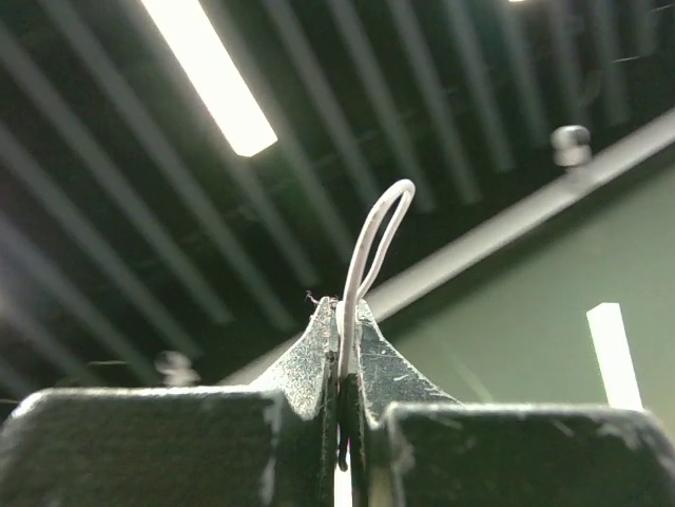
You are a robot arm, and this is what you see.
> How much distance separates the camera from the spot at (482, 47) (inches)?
Approximately 48.2 inches
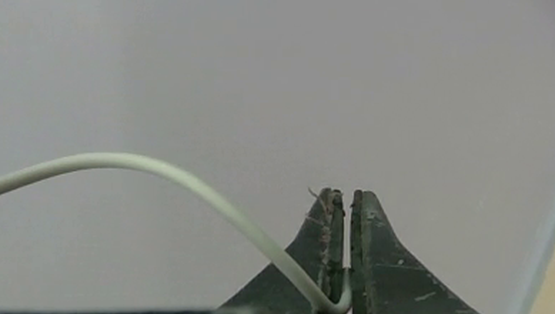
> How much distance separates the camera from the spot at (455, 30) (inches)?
Approximately 26.5 inches
